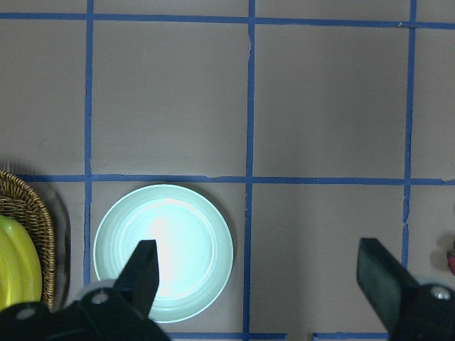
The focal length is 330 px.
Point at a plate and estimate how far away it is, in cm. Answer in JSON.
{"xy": [173, 214], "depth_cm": 48.7}
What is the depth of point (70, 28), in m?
0.488
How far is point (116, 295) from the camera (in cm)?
10.5
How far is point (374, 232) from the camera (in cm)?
50.3
